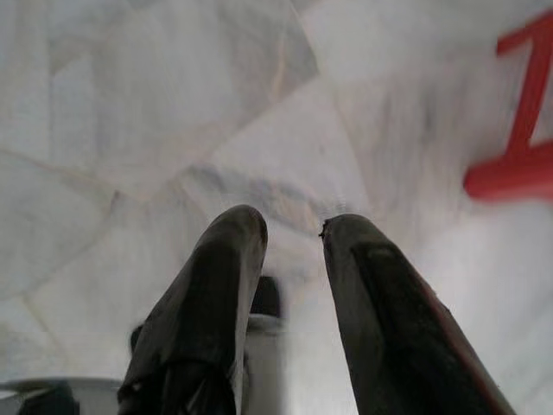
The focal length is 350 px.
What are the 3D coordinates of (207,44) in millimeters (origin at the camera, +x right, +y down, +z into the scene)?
(-139, -328, 700)

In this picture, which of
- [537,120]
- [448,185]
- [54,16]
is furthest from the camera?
[54,16]

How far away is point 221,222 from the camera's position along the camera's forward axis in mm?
92

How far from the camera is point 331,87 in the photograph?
0.685 meters

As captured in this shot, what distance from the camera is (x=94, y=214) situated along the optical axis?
684mm

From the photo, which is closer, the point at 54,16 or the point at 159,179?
the point at 159,179

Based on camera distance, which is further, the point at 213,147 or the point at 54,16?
the point at 54,16

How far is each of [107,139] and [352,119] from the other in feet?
1.600

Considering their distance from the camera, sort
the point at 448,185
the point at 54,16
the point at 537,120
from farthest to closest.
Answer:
the point at 54,16 → the point at 448,185 → the point at 537,120

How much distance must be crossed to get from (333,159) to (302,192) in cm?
8.7

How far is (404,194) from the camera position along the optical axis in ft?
2.192

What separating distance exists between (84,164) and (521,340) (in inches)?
35.97

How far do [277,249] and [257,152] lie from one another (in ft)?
0.630

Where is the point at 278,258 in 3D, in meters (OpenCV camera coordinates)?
(0.004, 0.101, 0.670)

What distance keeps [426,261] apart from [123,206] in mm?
597

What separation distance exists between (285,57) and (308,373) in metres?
0.614

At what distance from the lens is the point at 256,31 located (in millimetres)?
697

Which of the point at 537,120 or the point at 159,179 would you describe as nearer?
the point at 537,120

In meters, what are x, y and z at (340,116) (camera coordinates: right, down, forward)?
(0.124, -0.176, 0.680)

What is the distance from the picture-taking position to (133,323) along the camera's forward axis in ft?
2.210

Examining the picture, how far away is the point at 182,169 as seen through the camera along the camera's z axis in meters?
0.683

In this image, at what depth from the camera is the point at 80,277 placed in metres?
0.679

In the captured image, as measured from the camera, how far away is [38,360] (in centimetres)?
67.3
